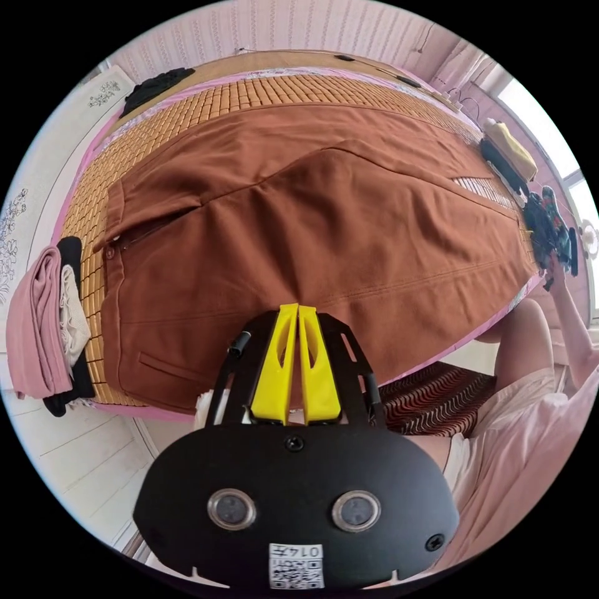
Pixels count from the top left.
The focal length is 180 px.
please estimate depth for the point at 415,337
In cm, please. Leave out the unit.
18.2

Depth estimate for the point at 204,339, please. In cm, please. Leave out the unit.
15.6

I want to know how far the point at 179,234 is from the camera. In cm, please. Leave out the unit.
15.4

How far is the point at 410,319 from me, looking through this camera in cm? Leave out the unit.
18.0

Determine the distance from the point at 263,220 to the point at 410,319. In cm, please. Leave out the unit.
19.2

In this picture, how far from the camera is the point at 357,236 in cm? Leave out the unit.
17.2

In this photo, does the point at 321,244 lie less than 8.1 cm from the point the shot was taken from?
no

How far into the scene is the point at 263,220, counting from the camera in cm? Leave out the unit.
15.8

